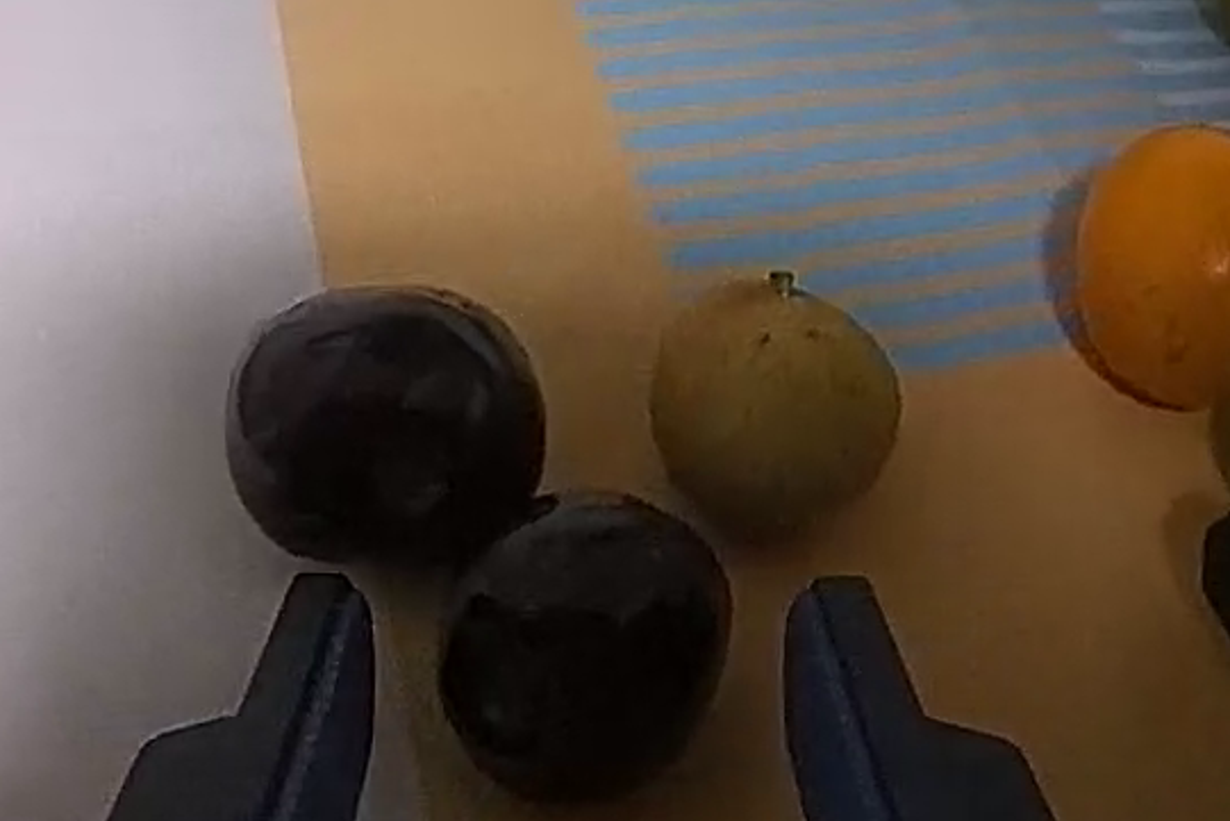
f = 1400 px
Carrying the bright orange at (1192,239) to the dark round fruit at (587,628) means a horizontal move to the left in the frame.
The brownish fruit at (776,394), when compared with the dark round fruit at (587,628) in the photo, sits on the right.
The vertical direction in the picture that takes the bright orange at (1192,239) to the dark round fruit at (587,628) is down.
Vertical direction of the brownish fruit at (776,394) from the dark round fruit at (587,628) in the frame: up
